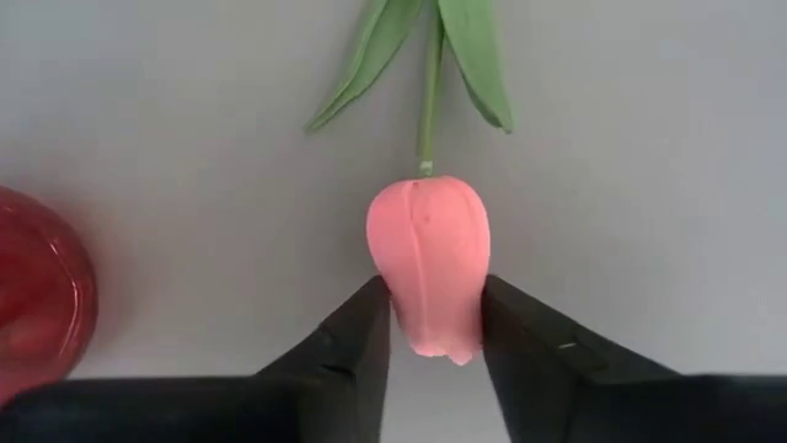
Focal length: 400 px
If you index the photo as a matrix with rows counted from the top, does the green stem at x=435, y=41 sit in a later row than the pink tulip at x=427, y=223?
no

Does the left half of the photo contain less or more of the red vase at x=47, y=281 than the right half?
more

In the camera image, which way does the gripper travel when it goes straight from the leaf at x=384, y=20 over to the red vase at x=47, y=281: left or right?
left

